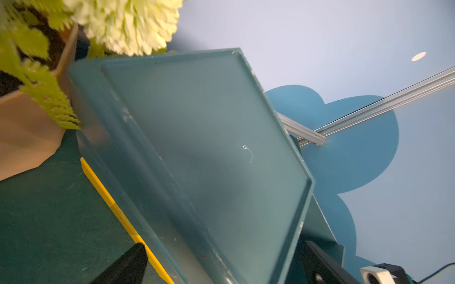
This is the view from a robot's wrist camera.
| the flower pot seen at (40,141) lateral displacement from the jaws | Left 0.195m. |
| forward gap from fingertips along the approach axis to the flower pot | 0.088m. |
